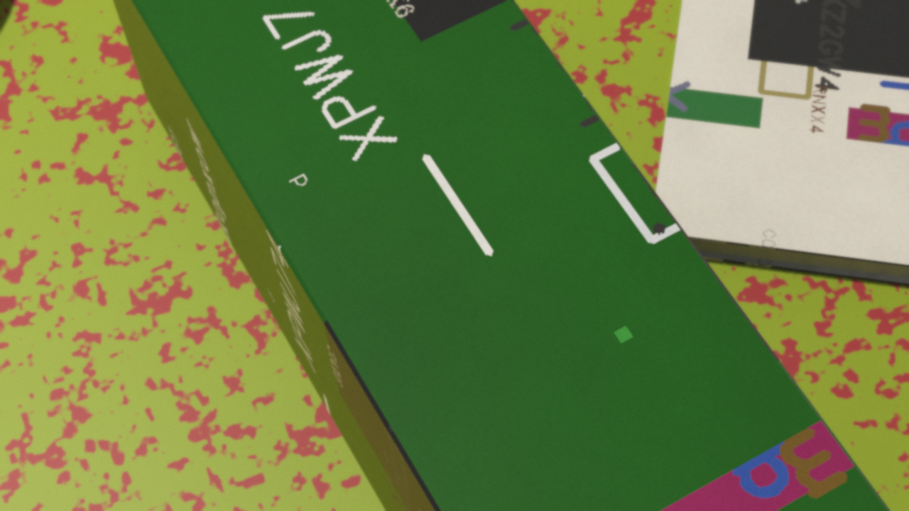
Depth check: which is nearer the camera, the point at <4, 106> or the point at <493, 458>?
the point at <493, 458>

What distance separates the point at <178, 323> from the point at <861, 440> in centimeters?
16 cm

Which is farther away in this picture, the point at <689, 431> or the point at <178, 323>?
the point at <178, 323>

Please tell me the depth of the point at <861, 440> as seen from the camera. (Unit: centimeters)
38 cm

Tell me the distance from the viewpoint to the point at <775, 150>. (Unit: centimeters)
41 cm

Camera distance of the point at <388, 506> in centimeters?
37 cm

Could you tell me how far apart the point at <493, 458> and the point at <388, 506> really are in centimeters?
6 cm

